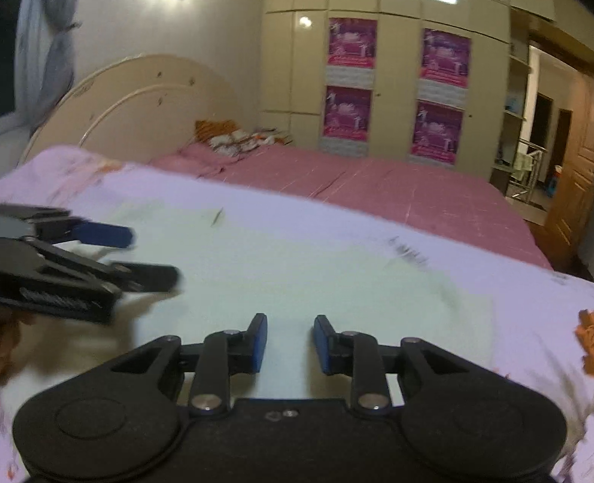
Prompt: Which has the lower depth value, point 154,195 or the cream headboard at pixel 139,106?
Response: point 154,195

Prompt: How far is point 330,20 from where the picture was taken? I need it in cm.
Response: 180.9 cm

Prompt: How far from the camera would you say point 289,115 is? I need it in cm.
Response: 235.2 cm

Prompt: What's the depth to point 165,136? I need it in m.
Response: 1.449 m

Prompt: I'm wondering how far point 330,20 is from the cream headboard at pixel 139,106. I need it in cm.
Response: 167.8 cm

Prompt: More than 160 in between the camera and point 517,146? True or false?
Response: false

